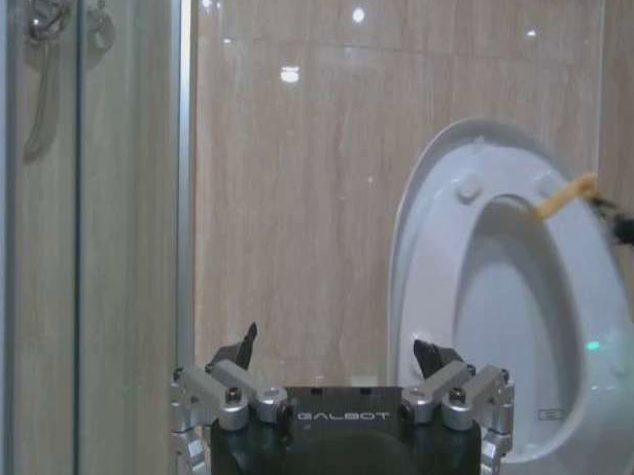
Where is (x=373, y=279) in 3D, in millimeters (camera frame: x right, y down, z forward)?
(145, 82, 868)

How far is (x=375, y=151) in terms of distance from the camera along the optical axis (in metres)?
0.882

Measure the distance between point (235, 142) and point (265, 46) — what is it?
0.203 meters

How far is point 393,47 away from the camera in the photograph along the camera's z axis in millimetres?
891

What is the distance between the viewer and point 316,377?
853 millimetres

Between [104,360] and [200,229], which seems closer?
[104,360]

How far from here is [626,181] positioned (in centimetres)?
82.9

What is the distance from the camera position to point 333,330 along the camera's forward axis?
2.836 feet

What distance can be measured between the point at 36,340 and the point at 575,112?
123.9 cm

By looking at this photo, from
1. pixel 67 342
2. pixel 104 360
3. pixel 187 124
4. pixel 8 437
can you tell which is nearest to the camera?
pixel 8 437

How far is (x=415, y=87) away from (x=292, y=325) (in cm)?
57.3

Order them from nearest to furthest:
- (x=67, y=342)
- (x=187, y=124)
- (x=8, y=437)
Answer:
(x=8, y=437), (x=67, y=342), (x=187, y=124)

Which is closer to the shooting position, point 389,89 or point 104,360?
point 104,360

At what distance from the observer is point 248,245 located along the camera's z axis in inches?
33.48

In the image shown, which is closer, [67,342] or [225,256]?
[67,342]

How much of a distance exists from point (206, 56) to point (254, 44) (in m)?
0.124

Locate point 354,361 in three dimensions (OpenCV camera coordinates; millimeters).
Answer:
(96, 242, 860)

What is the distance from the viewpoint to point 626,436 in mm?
501

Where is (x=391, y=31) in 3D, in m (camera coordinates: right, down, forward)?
(0.198, -0.411, 0.891)

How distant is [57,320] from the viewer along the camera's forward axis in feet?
1.456

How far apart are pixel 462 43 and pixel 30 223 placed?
0.967 meters

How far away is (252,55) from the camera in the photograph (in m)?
0.868

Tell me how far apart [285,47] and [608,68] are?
86.9 cm
